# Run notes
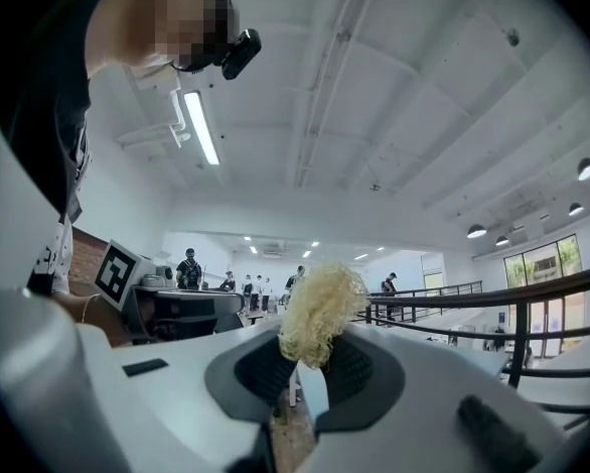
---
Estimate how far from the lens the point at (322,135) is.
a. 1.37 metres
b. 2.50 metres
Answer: b. 2.50 metres
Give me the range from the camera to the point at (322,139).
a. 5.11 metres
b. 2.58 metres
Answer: b. 2.58 metres
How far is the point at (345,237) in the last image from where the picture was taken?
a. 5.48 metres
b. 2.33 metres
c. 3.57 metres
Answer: c. 3.57 metres
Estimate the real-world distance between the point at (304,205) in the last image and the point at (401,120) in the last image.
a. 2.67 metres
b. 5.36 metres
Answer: a. 2.67 metres
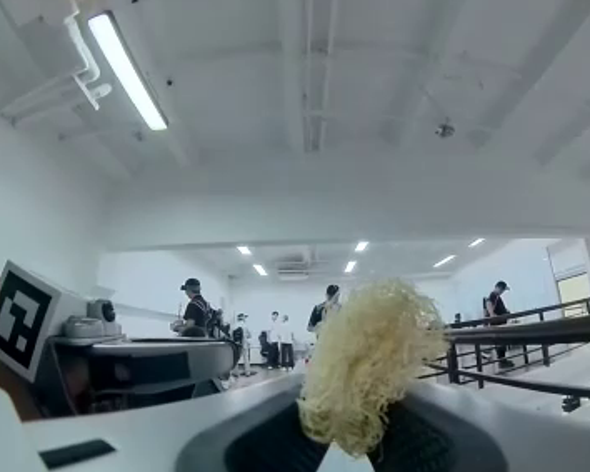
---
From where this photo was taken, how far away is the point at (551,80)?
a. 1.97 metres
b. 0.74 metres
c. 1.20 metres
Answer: a. 1.97 metres
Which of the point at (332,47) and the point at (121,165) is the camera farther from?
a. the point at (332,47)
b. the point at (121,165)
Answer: b. the point at (121,165)
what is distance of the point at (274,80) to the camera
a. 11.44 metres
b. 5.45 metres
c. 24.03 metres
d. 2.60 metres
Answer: d. 2.60 metres
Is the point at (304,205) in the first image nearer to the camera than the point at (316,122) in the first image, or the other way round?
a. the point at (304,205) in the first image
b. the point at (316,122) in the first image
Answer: b. the point at (316,122) in the first image
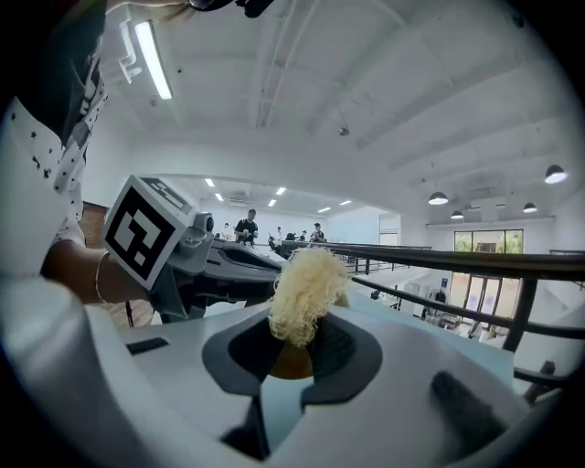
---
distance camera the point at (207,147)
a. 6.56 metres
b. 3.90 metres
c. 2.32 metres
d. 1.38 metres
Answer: c. 2.32 metres
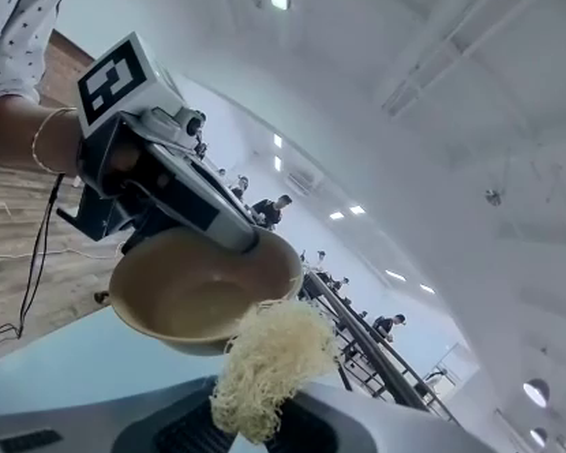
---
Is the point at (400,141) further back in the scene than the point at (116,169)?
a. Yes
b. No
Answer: a. Yes
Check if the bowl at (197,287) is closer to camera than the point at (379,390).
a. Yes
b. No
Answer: a. Yes
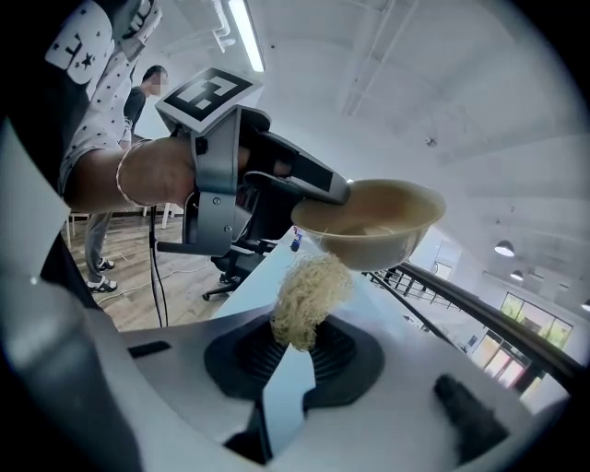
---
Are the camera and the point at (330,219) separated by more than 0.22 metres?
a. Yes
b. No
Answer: b. No
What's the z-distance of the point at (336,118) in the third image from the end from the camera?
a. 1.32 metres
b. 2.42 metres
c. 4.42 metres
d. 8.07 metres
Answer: b. 2.42 metres
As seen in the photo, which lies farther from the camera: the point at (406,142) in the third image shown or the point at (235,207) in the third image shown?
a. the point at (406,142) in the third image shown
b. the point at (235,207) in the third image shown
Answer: b. the point at (235,207) in the third image shown
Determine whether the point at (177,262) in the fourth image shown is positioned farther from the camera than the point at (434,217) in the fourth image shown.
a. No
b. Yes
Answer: a. No
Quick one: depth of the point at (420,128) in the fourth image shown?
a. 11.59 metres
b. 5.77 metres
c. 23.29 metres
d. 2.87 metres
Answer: d. 2.87 metres
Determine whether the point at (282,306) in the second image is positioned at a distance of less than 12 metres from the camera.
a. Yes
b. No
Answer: a. Yes
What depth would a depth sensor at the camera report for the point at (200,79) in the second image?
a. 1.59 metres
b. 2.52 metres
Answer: b. 2.52 metres
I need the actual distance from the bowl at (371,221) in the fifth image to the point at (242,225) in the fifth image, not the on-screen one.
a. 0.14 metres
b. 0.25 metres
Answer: a. 0.14 metres
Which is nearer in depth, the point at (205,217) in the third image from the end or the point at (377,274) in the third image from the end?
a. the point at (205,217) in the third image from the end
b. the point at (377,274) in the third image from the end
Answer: a. the point at (205,217) in the third image from the end
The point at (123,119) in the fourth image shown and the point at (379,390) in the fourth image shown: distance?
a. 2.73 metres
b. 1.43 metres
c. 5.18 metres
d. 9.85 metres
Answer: c. 5.18 metres
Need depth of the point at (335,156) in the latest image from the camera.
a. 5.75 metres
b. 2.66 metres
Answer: b. 2.66 metres
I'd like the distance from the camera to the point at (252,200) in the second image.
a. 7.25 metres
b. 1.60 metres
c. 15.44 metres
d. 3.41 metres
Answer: d. 3.41 metres
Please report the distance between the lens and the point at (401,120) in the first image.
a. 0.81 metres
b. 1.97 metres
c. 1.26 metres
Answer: b. 1.97 metres
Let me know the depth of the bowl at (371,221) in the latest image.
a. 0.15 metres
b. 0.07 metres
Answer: a. 0.15 metres
